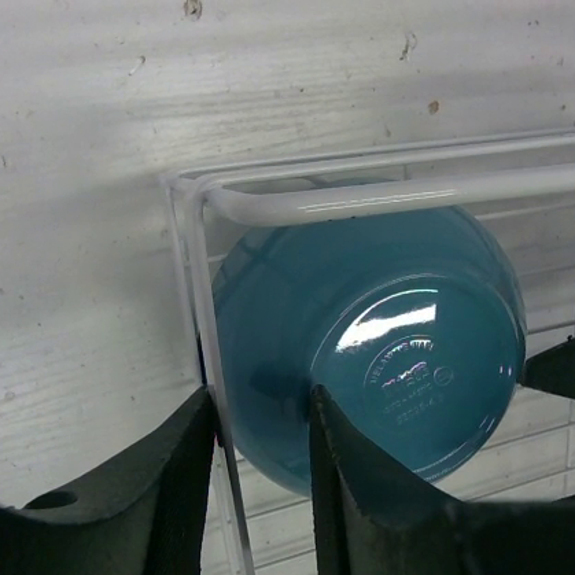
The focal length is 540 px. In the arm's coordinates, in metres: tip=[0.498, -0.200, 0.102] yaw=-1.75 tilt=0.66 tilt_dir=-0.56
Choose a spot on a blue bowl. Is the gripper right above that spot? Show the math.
Blue bowl: pixel (394, 309)
Spot straight below the gripper: (247, 408)
Gap right in the image ≈ 0.038 m
Gap up in the image ≈ 0.030 m
Image right, in the arm's axes = (cos(yaw), sin(yaw)) = (cos(-1.75), sin(-1.75)) = (-0.178, -0.984)
Image up, in the arm's axes = (-sin(yaw), cos(yaw)) = (0.984, -0.178)
Move = gap right · image right + gap up · image up = 0.038 · (-0.178, -0.984) + 0.030 · (0.984, -0.178) = (0.023, -0.043) m
New position = tip + move = (0.498, -0.200) + (0.023, -0.043) = (0.521, -0.243) m
Length of the move = √(0.023² + (-0.043)²) = 0.049 m
Lined up (within 0.02 m)? 0.049 ≥ 0.02, so no
